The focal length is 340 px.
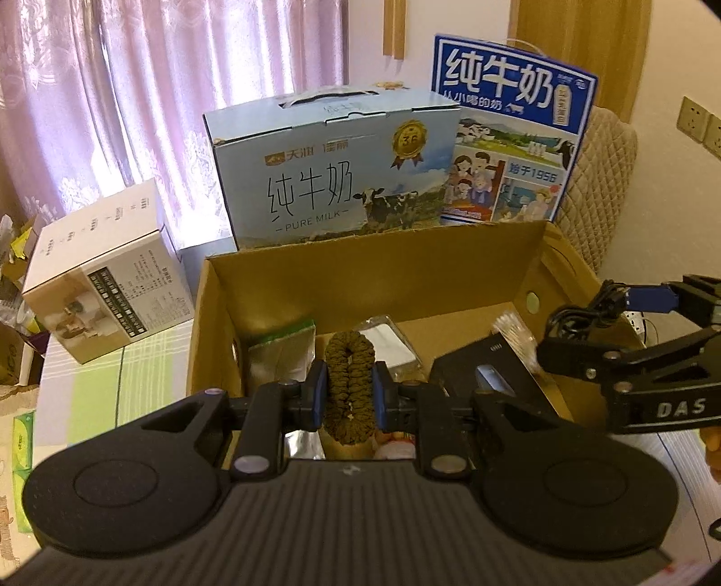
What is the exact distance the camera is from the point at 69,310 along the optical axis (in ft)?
0.85

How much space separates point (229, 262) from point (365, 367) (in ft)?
0.54

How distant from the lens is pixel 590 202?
615 millimetres

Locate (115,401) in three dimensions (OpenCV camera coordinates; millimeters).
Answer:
(-257, 125, 284)

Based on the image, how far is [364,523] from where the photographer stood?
0.149 ft

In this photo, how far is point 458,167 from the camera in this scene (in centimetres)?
43.3

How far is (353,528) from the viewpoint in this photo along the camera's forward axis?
0.145 feet

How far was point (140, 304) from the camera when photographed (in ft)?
1.02

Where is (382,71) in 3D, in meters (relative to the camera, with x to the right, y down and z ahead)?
(0.087, -0.593, 0.789)

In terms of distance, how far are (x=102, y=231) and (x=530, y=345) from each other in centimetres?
45.5

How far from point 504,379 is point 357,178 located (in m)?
0.24

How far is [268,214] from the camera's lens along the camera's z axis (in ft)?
1.04

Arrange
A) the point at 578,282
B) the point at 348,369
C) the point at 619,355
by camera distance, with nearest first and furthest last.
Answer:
the point at 619,355
the point at 348,369
the point at 578,282

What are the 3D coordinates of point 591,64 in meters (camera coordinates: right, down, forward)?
(0.473, -0.437, 0.421)

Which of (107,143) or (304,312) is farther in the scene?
(107,143)

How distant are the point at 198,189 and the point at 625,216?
144.3 cm

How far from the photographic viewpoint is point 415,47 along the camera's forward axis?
0.61 m

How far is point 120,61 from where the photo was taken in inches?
27.94

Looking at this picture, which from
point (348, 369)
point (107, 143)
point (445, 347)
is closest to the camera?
point (348, 369)

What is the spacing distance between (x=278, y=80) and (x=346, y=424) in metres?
1.20

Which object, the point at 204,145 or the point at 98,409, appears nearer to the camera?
the point at 98,409

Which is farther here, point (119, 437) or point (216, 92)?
point (216, 92)

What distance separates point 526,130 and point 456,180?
0.418 feet
